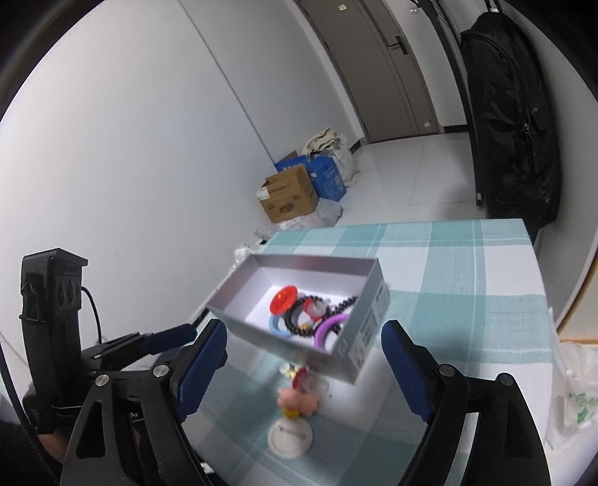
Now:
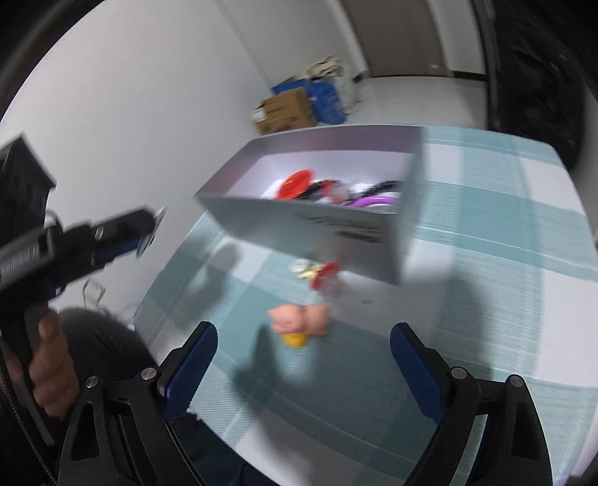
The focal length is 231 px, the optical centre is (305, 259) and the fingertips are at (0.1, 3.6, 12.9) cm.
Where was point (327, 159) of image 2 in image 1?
[308, 277]
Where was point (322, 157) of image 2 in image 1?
[304, 275]
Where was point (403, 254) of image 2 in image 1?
[357, 364]
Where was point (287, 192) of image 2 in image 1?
[277, 306]
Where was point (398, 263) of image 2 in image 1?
[352, 371]
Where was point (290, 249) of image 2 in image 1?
[278, 354]
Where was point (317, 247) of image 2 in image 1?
[296, 356]
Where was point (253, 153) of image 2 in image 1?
[250, 267]
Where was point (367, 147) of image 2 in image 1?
[336, 271]
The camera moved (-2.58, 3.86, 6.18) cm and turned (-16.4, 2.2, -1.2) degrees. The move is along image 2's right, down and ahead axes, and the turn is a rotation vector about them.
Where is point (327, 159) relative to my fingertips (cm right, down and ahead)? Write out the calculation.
Match in image 1: (308, 277)
Lens distortion: too large to triangulate
Depth ≈ 20.3 cm
Right of the camera ≈ 2.1 cm
Down from the camera ≈ -9.4 cm
From the fingertips = (right, down, depth) - fingertips = (2.1, -9.4, 20.3) - (0.1, 3.6, 12.9) = (2.0, -13.0, 7.4) cm
Would the fingertips close on that exact spot? no
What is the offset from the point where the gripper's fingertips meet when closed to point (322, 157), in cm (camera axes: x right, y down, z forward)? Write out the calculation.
Match in image 1: (304, 275)
Lens distortion: too large to triangulate
Depth ≈ 20.3 cm
Right of the camera ≈ 1.7 cm
Down from the camera ≈ -9.6 cm
From the fingertips = (right, down, depth) - fingertips = (1.7, -9.6, 20.3) - (0.1, 3.6, 12.9) = (1.6, -13.2, 7.4) cm
Would the fingertips close on that exact spot? no
